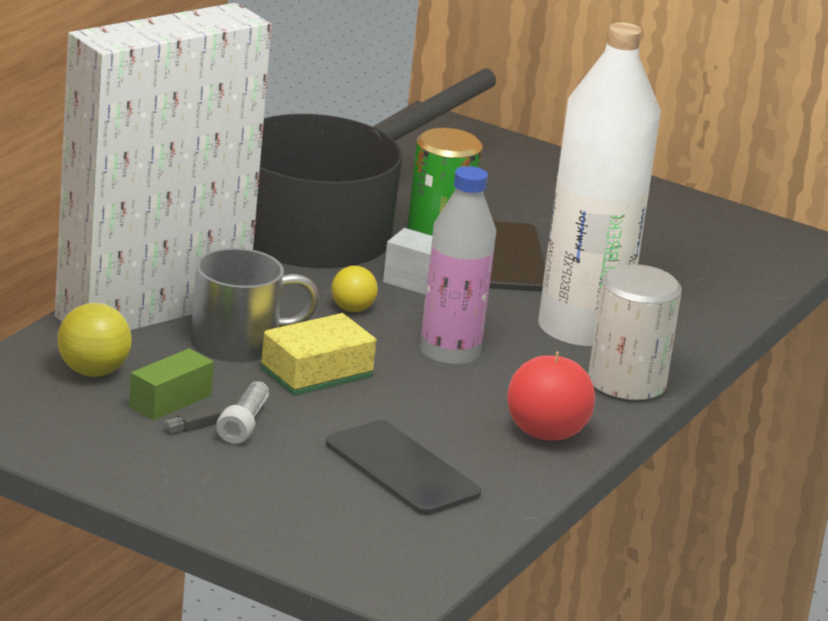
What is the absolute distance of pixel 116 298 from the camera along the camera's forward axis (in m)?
2.626

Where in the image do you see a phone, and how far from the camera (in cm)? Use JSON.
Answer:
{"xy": [517, 258], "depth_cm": 285.9}

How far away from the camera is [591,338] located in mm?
2716

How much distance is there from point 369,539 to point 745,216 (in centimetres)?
82.4

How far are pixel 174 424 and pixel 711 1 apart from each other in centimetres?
84.4

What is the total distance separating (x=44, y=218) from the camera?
3.128m

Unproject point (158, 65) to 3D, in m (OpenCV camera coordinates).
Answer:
(-0.230, -0.220, 2.541)

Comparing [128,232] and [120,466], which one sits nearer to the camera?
[120,466]

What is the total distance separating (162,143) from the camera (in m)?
2.582

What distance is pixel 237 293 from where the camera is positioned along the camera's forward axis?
258.6 centimetres

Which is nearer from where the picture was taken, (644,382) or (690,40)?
(644,382)

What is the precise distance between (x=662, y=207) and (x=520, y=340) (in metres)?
0.379

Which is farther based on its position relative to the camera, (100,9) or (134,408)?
(100,9)

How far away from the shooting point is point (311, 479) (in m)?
2.442

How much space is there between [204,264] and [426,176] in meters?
0.288

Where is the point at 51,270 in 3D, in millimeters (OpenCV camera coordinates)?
(-408, -45, 3175)

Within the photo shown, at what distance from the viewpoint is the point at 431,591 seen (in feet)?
7.554

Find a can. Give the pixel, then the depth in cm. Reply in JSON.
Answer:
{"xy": [634, 332], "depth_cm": 259.1}

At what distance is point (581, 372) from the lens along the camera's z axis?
2527 millimetres
